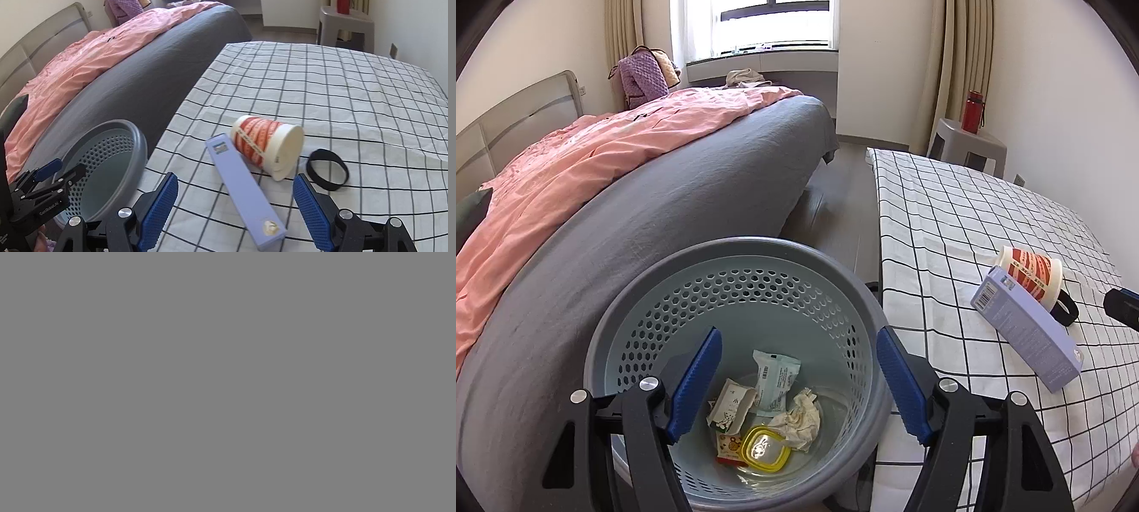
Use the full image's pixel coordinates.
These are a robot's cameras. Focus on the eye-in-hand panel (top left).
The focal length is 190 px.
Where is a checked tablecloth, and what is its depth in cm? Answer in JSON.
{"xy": [359, 92], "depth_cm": 32.7}
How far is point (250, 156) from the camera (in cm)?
22.9
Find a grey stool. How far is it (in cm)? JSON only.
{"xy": [344, 24], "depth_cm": 70.2}
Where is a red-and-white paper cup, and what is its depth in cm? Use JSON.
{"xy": [266, 144], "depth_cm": 20.7}
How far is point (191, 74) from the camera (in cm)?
75.0
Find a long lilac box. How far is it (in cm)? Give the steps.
Pixel: (245, 194)
Edges: (231, 197), (256, 182)
Apparent size = √((256 - 231)² + (197 - 182)²) = 29 px
Physical size ≈ 3.1 cm
Distance from the camera = focal length · physical size / apparent size = 190 · 3.1 / 29 = 20.3 cm
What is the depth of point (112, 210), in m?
0.206
